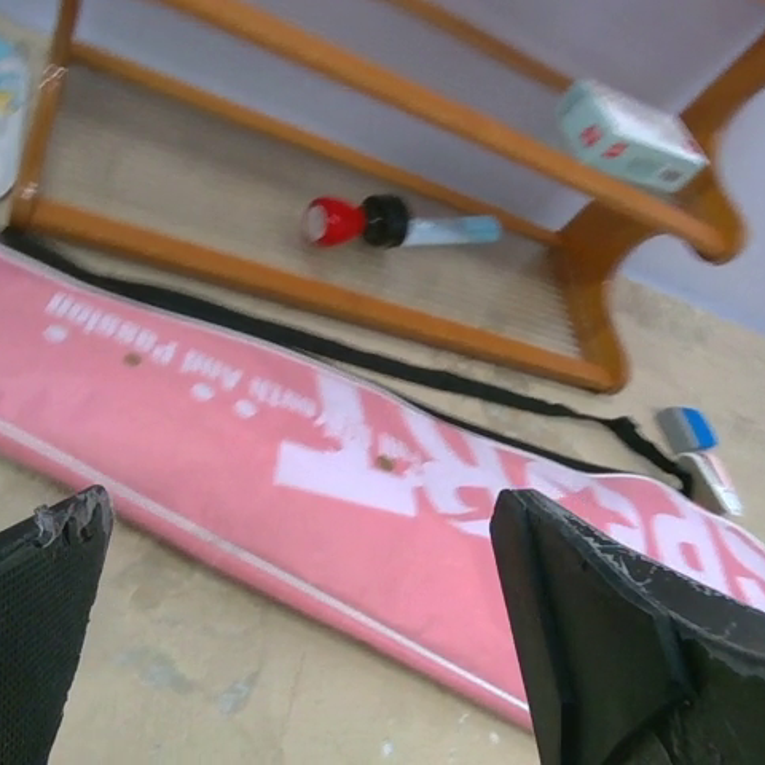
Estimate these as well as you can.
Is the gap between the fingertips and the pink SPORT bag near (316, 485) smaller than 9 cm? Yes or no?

no

